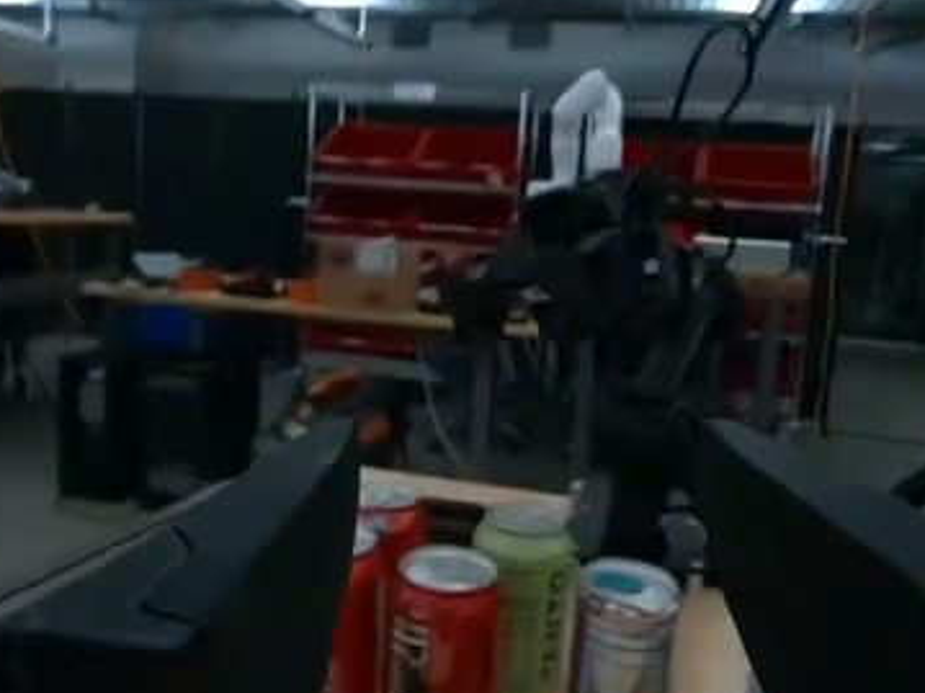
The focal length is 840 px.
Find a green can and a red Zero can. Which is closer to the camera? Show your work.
Green can: pixel (521, 537), depth ≈ 52.1 cm
Red Zero can: pixel (447, 593), depth ≈ 43.7 cm
Depths: 43.7 < 52.1
Closer: red Zero can
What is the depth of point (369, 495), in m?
0.575
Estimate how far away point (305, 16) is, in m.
4.797
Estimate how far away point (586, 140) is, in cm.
251.1
